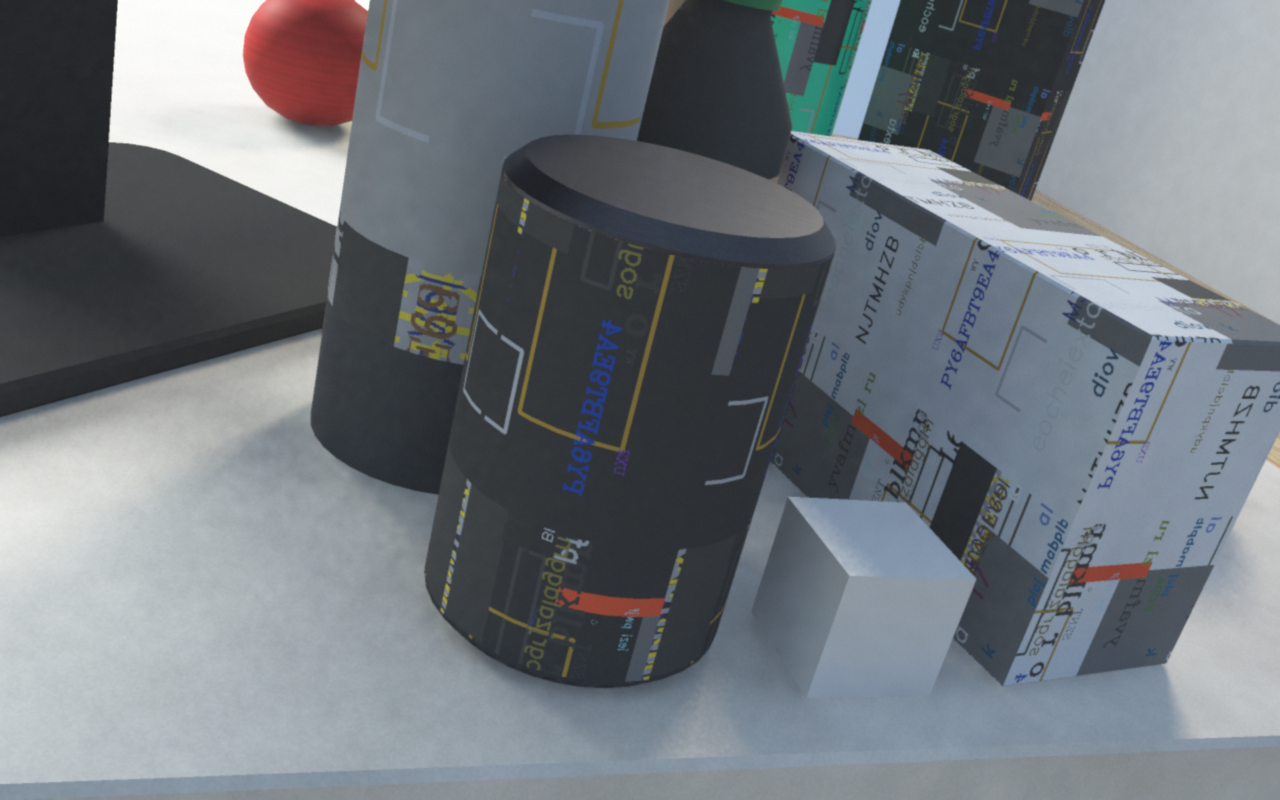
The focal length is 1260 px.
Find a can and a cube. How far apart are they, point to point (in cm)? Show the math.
Can: at (619, 405), depth: about 25.4 cm
Cube: at (860, 598), depth: about 29.4 cm
Gap across the image: about 7.1 cm
Depth gap = 29.4 - 25.4 = 4.0 cm
Distance = sqrt(gap across the image^2 + depth gap^2) = sqrt(7.1^2 + 4.0^2) = 8.1 cm
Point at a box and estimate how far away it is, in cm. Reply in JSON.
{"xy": [1026, 405], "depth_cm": 32.1}
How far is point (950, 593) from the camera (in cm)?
30.2
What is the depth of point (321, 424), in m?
0.359
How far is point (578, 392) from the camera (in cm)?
25.4
